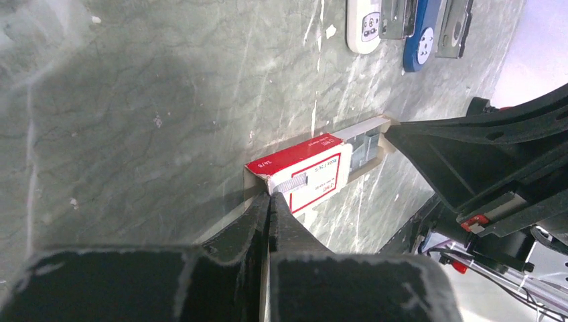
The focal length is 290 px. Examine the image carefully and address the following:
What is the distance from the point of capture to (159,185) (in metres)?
0.115

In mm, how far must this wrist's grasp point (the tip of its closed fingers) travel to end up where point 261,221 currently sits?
49

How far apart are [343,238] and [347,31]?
180 millimetres

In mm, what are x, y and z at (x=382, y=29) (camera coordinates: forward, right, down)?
(159, 55, -74)

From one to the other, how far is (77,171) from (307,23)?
0.387 feet

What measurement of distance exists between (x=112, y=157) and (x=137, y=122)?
15 mm

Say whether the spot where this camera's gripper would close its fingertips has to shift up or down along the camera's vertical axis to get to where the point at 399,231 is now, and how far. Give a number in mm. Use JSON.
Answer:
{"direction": "down", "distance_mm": 79}

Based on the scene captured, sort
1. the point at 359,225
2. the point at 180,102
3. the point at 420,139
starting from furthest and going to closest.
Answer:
the point at 359,225 → the point at 420,139 → the point at 180,102

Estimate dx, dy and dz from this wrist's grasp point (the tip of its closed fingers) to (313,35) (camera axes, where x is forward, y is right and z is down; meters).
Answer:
(0.000, 0.022, -0.083)

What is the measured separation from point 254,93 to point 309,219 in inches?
4.38

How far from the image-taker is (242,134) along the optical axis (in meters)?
0.138

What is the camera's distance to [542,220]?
163 millimetres

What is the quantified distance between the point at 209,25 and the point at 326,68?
7.9 cm

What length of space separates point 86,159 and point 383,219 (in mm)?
311

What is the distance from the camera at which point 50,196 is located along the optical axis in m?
0.089

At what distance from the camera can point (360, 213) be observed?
0.278m

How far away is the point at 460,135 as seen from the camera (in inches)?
7.50

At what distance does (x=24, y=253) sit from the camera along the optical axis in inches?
3.52

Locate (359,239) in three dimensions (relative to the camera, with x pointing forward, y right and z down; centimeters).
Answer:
(30.2, 8.0, 8.1)

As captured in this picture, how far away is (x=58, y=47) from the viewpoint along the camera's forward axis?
79mm

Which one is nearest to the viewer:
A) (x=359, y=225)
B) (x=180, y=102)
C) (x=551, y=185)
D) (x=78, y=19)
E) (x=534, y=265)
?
(x=78, y=19)

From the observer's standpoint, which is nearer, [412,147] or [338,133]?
[338,133]

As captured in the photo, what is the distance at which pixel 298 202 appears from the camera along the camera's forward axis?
0.163 m

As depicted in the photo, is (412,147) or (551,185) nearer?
(551,185)

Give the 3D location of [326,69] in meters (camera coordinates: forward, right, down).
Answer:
(0.167, 0.025, -0.054)

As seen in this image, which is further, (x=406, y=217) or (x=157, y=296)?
(x=406, y=217)

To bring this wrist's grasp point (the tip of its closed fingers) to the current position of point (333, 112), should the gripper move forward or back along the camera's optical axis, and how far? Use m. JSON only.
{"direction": "forward", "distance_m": 0.038}
